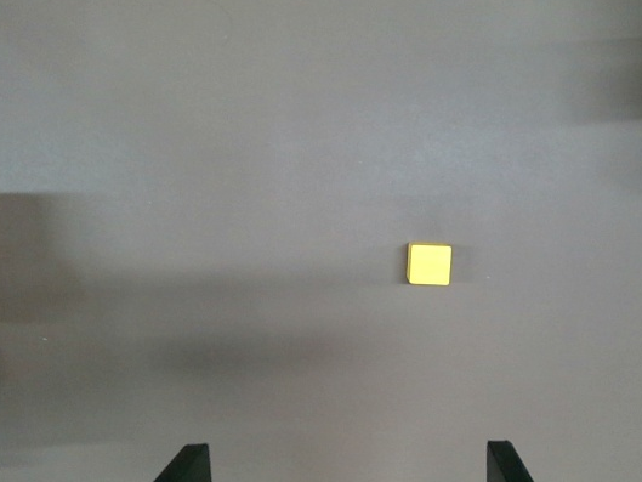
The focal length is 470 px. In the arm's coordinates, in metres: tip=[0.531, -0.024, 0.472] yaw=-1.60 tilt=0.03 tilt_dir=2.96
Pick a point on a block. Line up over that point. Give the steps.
Block: pixel (429, 262)
Spot straight below the gripper: (370, 273)
Error right in the picture ≈ 0.074 m
Error up in the picture ≈ 0.019 m
Picture right, in the arm's axes = (cos(yaw), sin(yaw)) = (cos(-1.60), sin(-1.60)) = (-0.029, -1.000)
Picture up, in the arm's axes = (-sin(yaw), cos(yaw)) = (1.000, -0.029)
Move = error right × picture right + error up × picture up = 0.074 × (-0.029, -1.000) + 0.019 × (1.000, -0.029) = (0.017, -0.075) m
Goal = tip + move = (0.531, -0.024) + (0.017, -0.075) = (0.548, -0.099) m
Distance to move = √(0.017² + (-0.075)²) = 0.077 m
Lined up already (within 0.02 m)? 0.077 ≥ 0.02, so no
